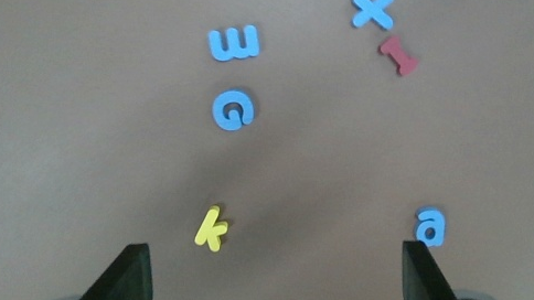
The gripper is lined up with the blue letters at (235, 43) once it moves 0.041 m left and 0.078 m up.
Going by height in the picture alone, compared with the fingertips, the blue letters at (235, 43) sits higher.
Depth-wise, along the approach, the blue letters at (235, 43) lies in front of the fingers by 0.175 m.
